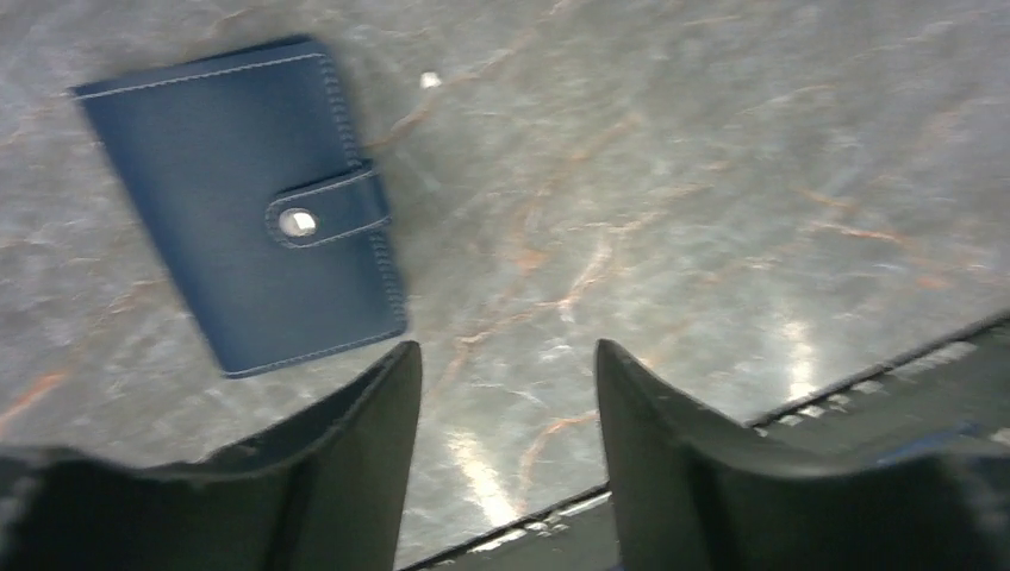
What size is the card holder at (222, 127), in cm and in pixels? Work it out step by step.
Actual size ≈ 10.4 cm
Edges: (197, 61), (315, 357)
Size in pixels = √((315 − 197)² + (357 − 61)²) = 319 px
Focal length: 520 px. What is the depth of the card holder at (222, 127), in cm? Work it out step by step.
Distance from the camera = focal length × actual size ÷ size in pixels = 520 × 10.4 ÷ 319 = 17.0 cm
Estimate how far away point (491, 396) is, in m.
0.24
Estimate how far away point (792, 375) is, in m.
0.27
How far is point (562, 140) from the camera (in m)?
0.20
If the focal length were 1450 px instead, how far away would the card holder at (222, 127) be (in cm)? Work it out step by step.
Distance from the camera = focal length × actual size ÷ size in pixels = 1450 × 10.4 ÷ 319 = 47.3 cm
